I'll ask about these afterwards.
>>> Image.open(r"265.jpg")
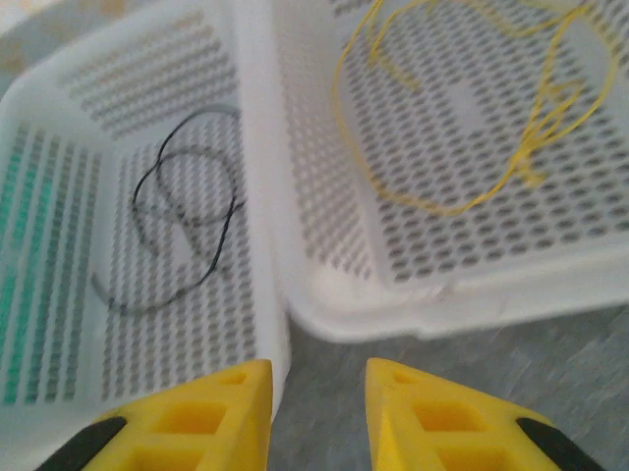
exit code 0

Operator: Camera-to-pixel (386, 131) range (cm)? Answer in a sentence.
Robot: The distance from the camera to pixel (386, 131) comes out to 32.2 cm.
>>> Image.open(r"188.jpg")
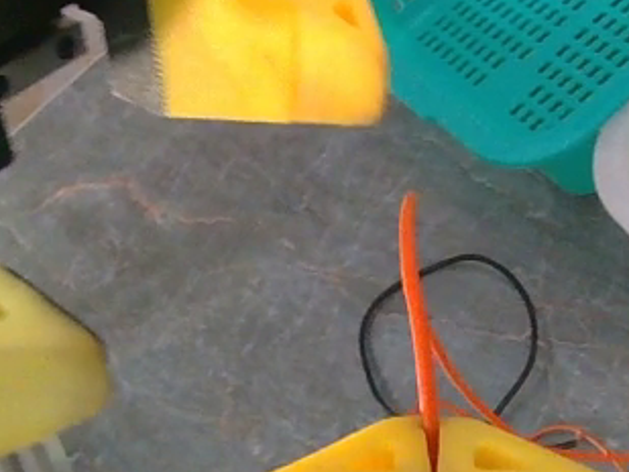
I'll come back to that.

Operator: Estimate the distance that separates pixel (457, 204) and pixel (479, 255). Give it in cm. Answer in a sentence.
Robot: The real-world distance between pixel (457, 204) and pixel (479, 255) is approximately 3.6 cm.
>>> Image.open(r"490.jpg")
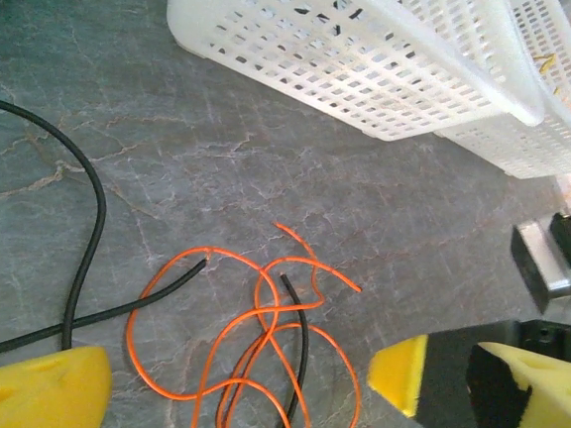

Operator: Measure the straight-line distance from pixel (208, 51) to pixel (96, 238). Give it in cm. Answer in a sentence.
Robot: The Euclidean distance from pixel (208, 51) to pixel (96, 238) measures 12.2 cm.
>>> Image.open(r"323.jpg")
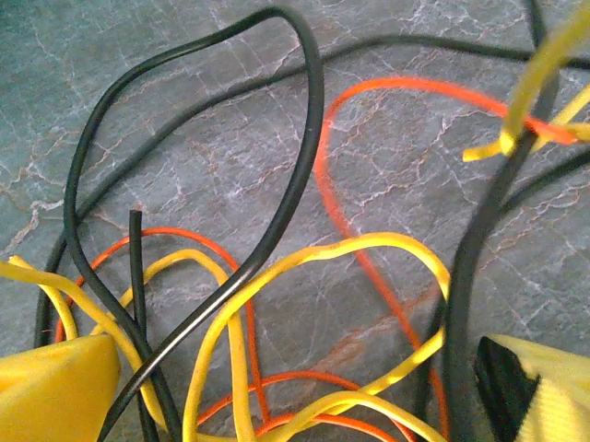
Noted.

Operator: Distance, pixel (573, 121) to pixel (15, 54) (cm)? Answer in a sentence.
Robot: The actual distance between pixel (573, 121) and pixel (15, 54) is close to 19.6 cm.
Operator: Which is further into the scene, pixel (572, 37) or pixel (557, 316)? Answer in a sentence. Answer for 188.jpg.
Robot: Between pixel (557, 316) and pixel (572, 37), the one that lies farther from the camera is pixel (572, 37).
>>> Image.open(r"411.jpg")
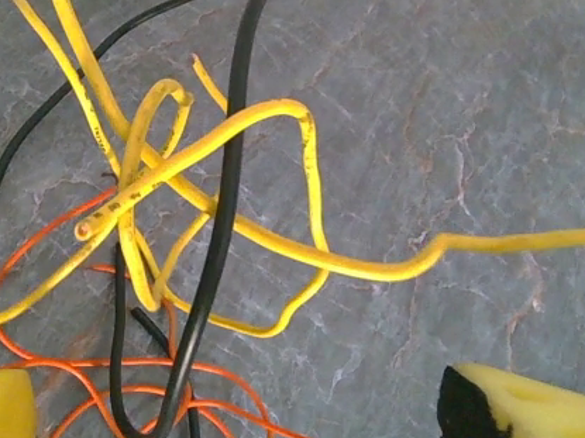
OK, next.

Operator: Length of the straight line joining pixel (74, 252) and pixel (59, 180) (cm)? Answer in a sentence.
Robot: distance from pixel (74, 252) to pixel (59, 180) is roughly 2.6 cm
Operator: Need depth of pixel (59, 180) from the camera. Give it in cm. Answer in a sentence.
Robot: The camera depth at pixel (59, 180) is 18.2 cm.
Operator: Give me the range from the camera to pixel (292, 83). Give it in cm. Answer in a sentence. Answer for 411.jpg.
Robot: Along the camera's viewing axis, pixel (292, 83) is 25.8 cm out.
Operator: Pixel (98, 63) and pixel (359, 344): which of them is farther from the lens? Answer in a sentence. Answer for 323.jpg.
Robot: As for pixel (98, 63) and pixel (359, 344), the farther away is pixel (98, 63).
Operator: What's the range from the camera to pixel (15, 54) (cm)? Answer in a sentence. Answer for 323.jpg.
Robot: The camera depth at pixel (15, 54) is 13.8 cm.
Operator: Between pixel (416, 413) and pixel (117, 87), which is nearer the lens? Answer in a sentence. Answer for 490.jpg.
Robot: Out of pixel (117, 87) and pixel (416, 413), closest to the camera is pixel (416, 413).
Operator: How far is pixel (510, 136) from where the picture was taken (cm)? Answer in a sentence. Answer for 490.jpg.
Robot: Pixel (510, 136) appears at a camera distance of 36.8 cm.
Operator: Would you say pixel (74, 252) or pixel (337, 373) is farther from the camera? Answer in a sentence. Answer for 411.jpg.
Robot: Comparing pixel (337, 373) and pixel (74, 252), the more distant object is pixel (337, 373).
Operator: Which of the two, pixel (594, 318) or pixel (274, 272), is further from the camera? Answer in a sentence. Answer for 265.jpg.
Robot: Between pixel (594, 318) and pixel (274, 272), the object deeper in the scene is pixel (594, 318).
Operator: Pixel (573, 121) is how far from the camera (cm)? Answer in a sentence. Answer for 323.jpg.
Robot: Pixel (573, 121) has a depth from the camera of 10.9 cm.
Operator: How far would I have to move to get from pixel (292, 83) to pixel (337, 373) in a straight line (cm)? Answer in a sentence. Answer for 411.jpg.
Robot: The distance separating pixel (292, 83) and pixel (337, 373) is roughly 13.0 cm.
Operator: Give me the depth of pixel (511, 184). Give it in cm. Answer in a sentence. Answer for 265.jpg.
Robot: The camera sees pixel (511, 184) at a depth of 27.0 cm.
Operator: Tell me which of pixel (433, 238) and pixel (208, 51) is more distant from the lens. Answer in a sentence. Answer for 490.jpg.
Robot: Of the two, pixel (433, 238) and pixel (208, 51), the farther is pixel (433, 238).
